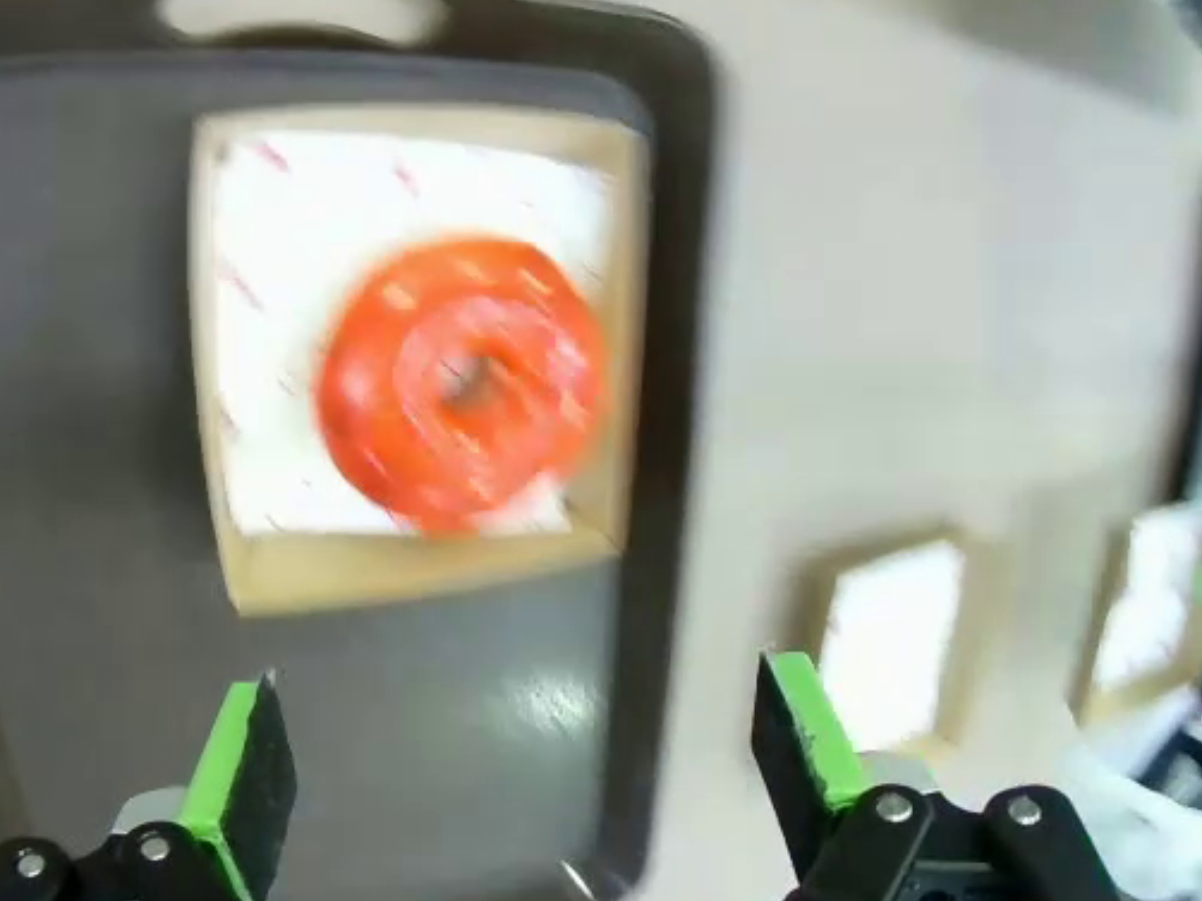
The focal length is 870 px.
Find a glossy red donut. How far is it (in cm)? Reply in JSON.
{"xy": [441, 449], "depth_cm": 26.0}
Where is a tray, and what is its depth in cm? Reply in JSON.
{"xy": [477, 732], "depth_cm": 33.4}
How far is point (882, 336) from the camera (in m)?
0.378
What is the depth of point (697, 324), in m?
0.304
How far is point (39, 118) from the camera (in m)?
0.222
